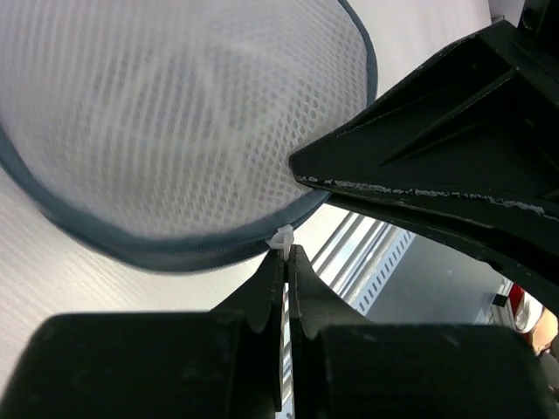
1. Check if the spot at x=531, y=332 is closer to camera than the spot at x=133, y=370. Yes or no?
No
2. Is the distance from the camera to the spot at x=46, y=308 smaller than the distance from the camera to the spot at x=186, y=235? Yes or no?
No
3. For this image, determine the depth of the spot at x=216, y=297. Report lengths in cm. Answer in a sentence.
The spot at x=216, y=297 has a depth from the camera of 29.6cm.
